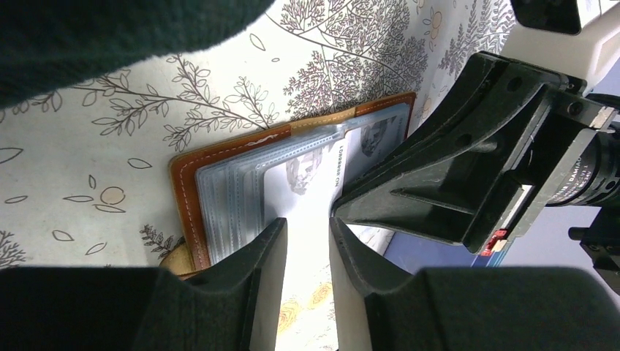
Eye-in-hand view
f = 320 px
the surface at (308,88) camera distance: 14.8 cm
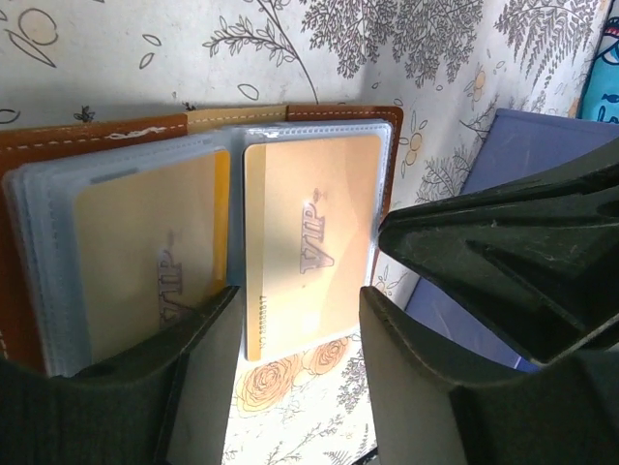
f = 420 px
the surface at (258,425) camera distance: 20.2 cm
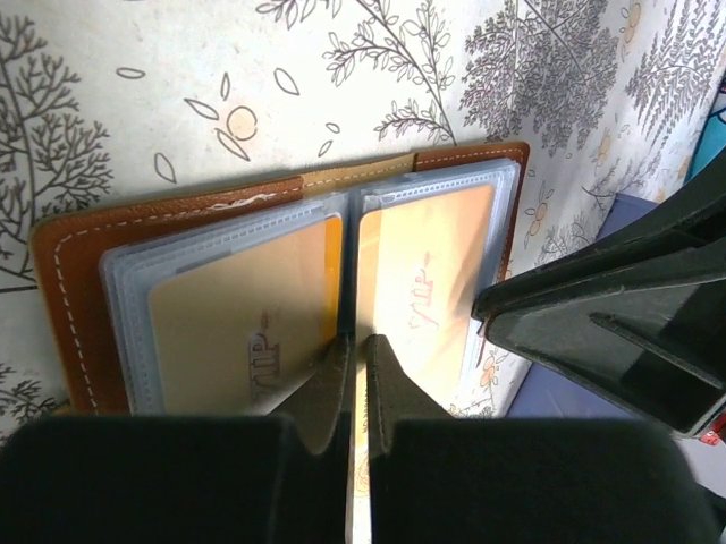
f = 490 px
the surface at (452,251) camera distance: 16.6 cm
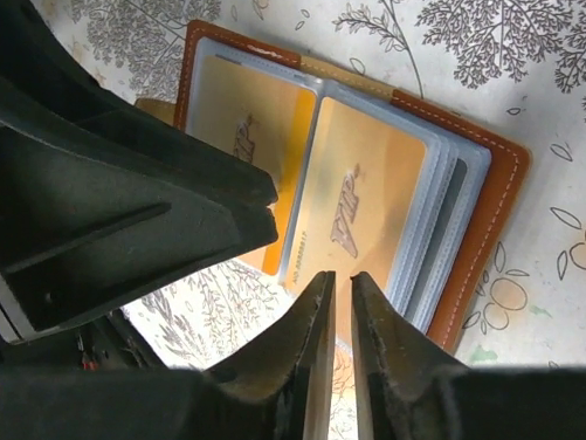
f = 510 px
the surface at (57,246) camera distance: 15.6 cm
